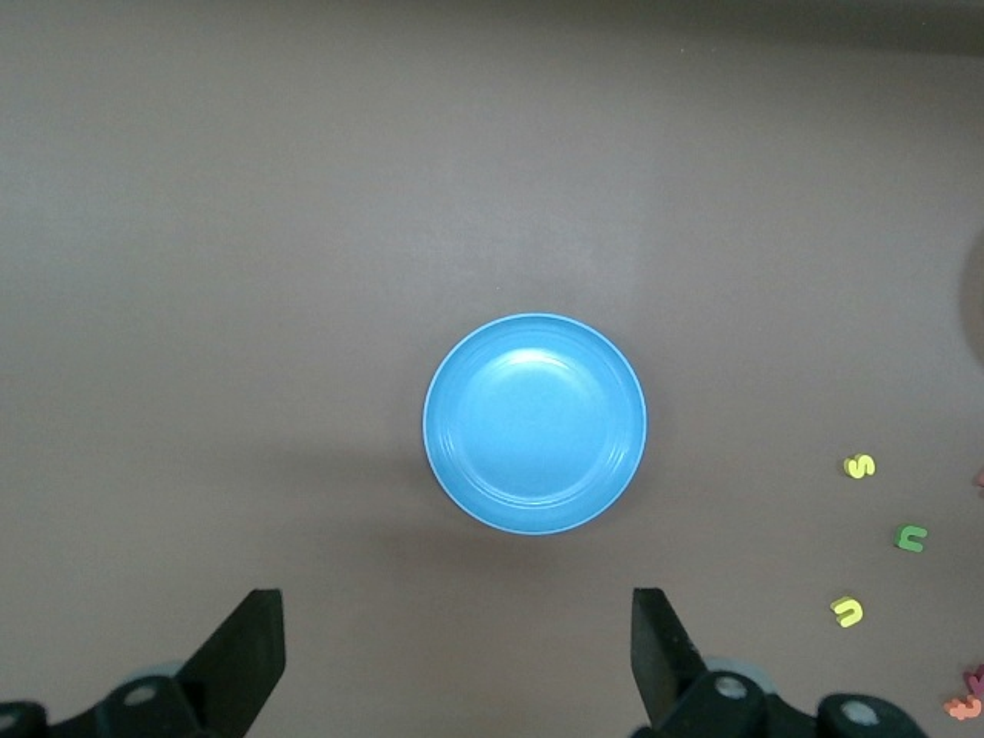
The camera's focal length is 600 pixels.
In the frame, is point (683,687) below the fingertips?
yes
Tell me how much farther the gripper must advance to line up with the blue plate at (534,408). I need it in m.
0.382 metres
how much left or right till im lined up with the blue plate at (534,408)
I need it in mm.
44 millimetres right
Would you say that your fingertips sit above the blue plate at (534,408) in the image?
no
